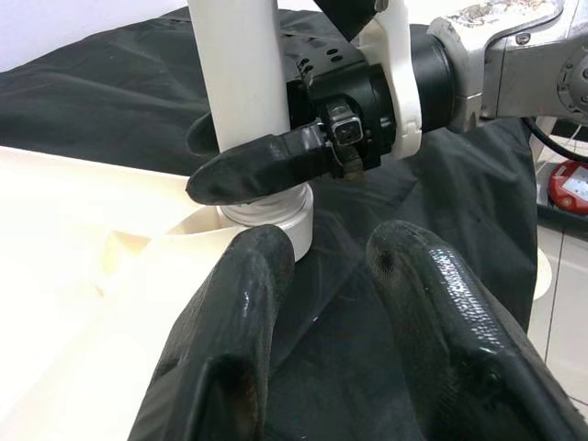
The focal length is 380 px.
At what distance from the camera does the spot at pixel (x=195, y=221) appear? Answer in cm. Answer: About 21.2 cm.
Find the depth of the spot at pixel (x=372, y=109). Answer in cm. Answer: About 16.5 cm.
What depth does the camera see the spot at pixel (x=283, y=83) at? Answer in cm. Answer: About 17.2 cm.
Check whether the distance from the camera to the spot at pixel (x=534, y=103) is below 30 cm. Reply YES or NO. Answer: YES.
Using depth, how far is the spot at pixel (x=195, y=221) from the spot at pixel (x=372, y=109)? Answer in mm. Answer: About 115 mm.
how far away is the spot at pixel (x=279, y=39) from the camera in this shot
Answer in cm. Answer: About 16.2 cm.
